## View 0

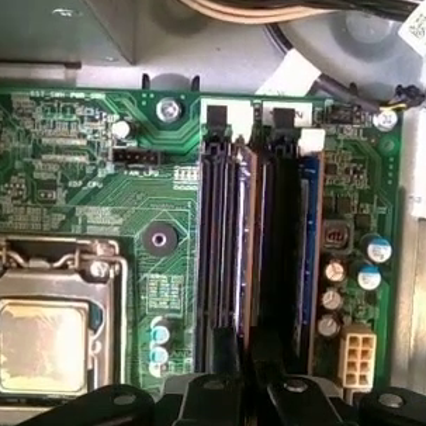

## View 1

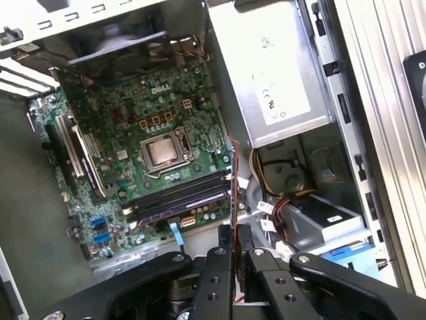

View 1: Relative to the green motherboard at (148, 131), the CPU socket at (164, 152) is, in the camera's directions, 0.021 m to the right, 0.029 m down and 0.006 m forward.
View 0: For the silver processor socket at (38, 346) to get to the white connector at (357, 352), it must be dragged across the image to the right.
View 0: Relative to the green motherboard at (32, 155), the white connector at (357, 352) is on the right in the image.
